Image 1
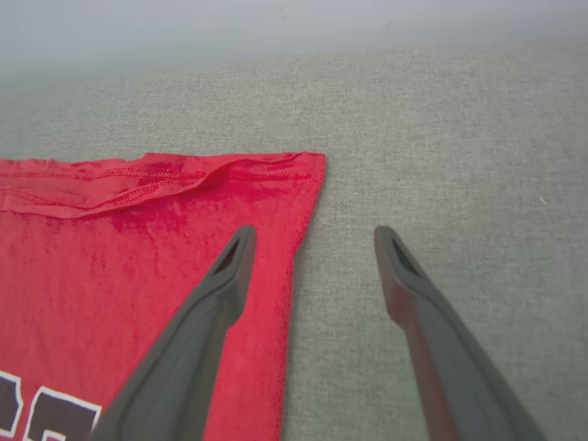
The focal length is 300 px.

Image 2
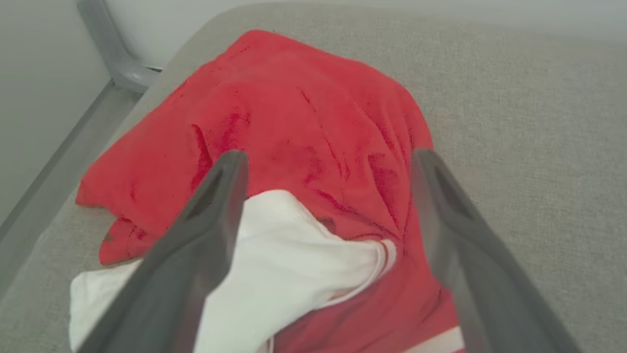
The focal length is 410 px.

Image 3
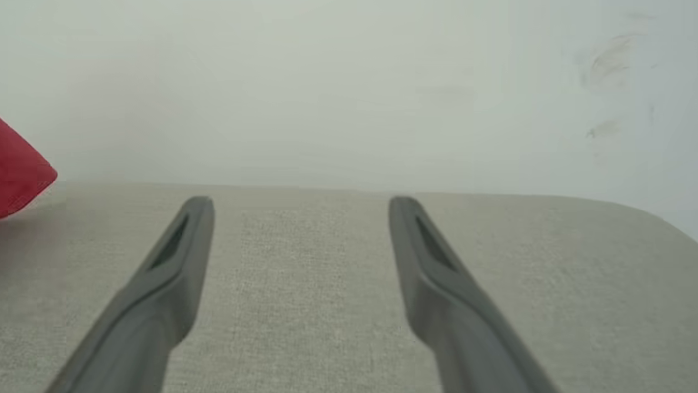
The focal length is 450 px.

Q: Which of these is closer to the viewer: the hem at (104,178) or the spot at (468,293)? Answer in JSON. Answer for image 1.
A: {"answer": "spot at (468,293)"}
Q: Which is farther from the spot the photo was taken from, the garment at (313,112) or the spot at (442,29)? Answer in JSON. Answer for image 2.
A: {"answer": "spot at (442,29)"}
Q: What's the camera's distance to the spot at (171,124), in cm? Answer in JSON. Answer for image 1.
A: {"answer_cm": 23.7}
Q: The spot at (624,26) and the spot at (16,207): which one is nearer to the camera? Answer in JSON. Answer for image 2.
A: {"answer": "spot at (624,26)"}
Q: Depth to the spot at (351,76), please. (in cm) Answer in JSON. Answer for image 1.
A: {"answer_cm": 22.6}
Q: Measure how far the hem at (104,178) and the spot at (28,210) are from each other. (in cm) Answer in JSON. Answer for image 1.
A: {"answer_cm": 6.3}
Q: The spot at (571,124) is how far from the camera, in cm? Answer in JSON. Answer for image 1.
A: {"answer_cm": 17.6}
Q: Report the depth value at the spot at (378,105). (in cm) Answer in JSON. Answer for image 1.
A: {"answer_cm": 20.8}
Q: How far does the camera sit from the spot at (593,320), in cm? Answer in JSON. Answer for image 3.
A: {"answer_cm": 33.2}
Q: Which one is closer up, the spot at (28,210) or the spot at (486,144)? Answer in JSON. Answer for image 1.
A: {"answer": "spot at (486,144)"}
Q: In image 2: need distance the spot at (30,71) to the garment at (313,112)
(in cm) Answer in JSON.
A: {"answer_cm": 58.7}
